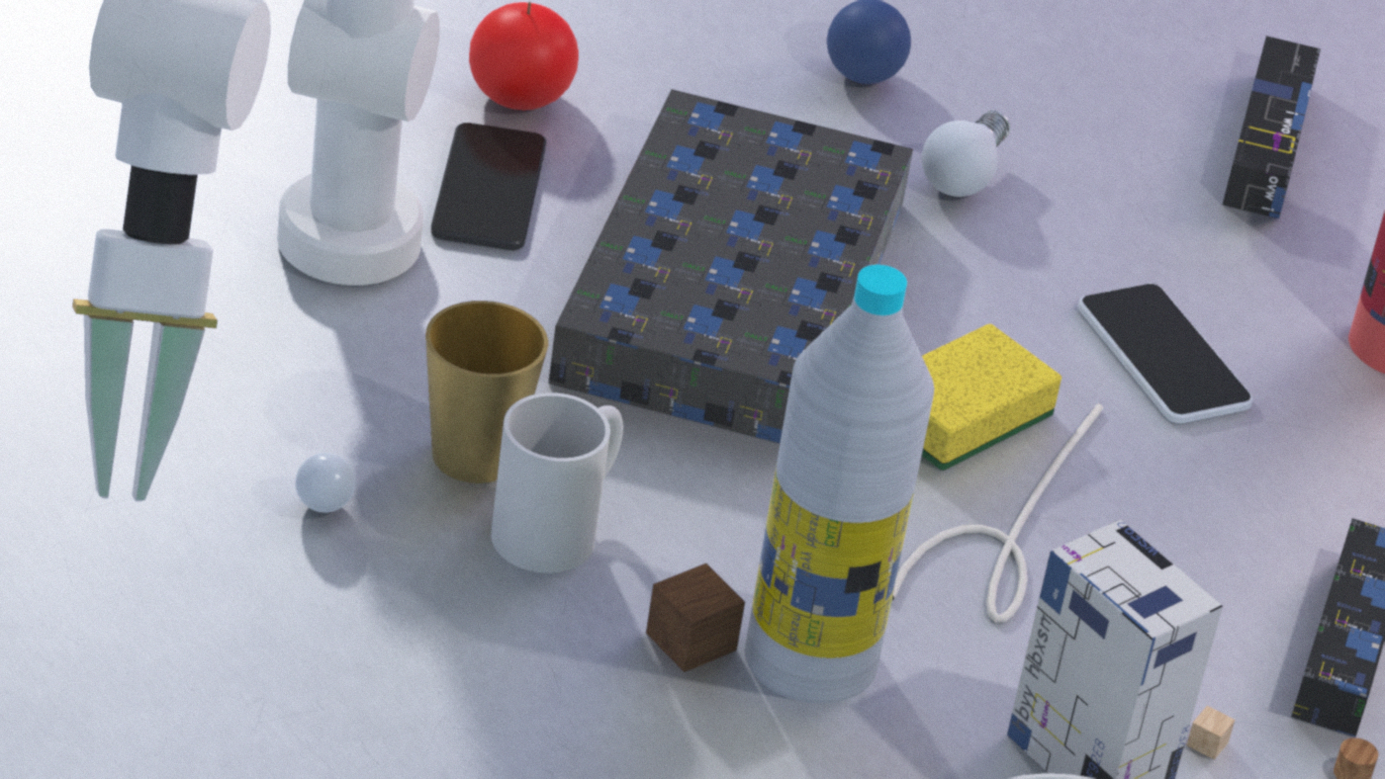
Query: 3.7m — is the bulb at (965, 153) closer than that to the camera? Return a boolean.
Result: True
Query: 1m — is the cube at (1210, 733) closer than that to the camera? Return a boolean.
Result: False
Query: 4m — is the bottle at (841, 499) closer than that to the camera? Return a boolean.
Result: True
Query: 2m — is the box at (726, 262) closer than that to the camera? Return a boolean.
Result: False
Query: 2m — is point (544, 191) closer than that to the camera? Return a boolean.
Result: False
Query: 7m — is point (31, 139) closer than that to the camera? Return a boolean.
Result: True
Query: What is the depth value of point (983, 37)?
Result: Approx. 3.11m.
